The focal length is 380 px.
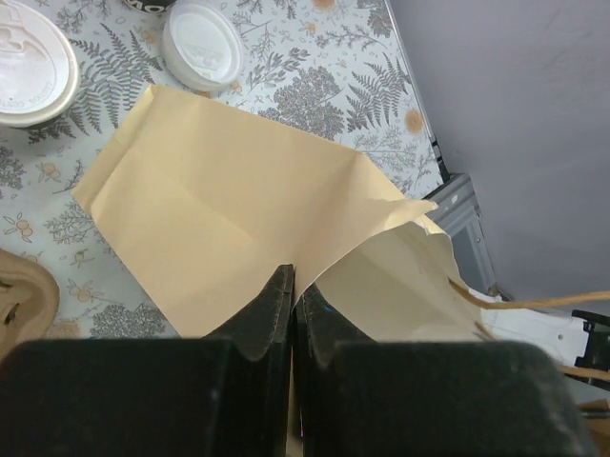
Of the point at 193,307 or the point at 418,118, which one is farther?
the point at 418,118

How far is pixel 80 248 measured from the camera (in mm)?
389

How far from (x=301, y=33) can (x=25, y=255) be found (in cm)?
42.4

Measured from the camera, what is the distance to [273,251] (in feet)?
0.559

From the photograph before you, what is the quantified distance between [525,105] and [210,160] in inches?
20.61

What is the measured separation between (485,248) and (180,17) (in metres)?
0.655

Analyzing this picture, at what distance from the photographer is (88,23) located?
38.0 cm

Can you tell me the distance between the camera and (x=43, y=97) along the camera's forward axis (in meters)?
0.270

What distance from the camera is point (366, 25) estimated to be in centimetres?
55.7

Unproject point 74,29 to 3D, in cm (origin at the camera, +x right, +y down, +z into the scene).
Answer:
(-22.6, -20.5, 37.5)

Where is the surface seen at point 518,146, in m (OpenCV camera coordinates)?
(0.346, -0.134, 0.579)

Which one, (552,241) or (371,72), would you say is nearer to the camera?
(371,72)

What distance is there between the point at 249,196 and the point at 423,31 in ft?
1.836

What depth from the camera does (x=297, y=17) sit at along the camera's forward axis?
0.499 meters

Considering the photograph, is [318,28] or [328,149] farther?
[318,28]

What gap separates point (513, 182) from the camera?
0.621 m

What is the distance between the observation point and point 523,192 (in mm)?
615

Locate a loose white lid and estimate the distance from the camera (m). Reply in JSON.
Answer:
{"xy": [202, 43], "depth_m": 0.409}
